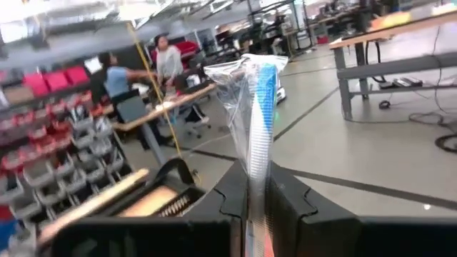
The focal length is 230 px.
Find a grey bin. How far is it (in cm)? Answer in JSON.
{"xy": [72, 182], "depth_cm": 183.5}
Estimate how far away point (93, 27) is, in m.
4.291
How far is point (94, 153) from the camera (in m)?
1.923
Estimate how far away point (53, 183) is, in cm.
176.7
